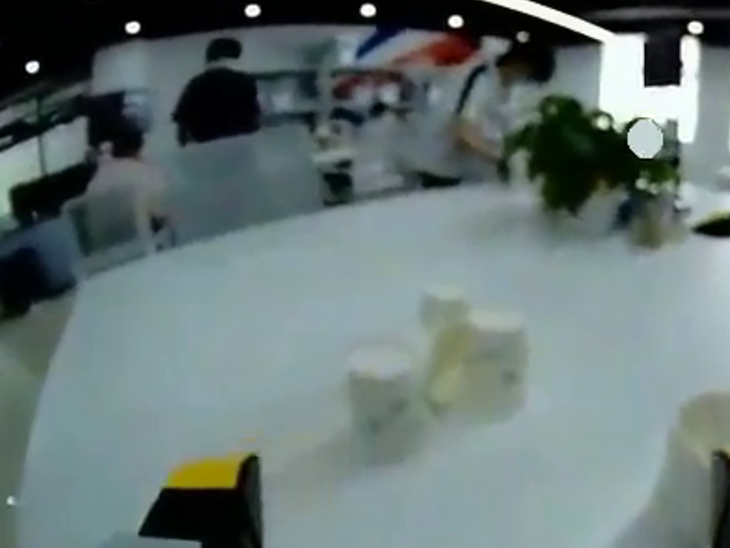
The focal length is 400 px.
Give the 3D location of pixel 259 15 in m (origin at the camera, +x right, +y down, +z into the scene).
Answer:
(-1.582, -3.213, 4.193)

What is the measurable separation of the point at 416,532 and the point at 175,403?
29.3 cm

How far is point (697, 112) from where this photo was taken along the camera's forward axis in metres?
3.490

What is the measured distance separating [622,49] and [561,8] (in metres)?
1.217

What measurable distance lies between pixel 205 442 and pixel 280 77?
5.101 metres

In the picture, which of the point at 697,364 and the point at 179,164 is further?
the point at 179,164

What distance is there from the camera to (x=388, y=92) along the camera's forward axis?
516.3 cm

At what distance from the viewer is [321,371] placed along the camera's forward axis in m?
0.420

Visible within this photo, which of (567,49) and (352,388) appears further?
(567,49)

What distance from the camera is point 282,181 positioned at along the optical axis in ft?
3.700

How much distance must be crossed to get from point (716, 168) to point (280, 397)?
559.4cm

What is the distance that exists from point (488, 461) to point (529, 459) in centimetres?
3.3

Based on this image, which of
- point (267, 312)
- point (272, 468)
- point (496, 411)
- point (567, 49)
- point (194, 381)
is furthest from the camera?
point (567, 49)

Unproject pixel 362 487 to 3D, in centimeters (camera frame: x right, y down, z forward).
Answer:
(-1.0, 15.8, 27.0)

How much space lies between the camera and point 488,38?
539.8 centimetres

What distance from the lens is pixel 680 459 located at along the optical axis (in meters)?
0.143

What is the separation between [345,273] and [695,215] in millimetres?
1039

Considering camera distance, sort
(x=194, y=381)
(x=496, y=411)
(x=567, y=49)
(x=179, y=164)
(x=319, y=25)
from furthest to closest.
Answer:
(x=567, y=49) → (x=319, y=25) → (x=179, y=164) → (x=194, y=381) → (x=496, y=411)

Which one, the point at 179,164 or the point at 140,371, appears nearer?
the point at 140,371

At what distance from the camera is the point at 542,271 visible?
0.601m

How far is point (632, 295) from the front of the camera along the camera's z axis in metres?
0.483

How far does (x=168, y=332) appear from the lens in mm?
542

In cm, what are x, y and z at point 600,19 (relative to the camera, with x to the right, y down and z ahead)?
(292.0, -360.9, 391.1)
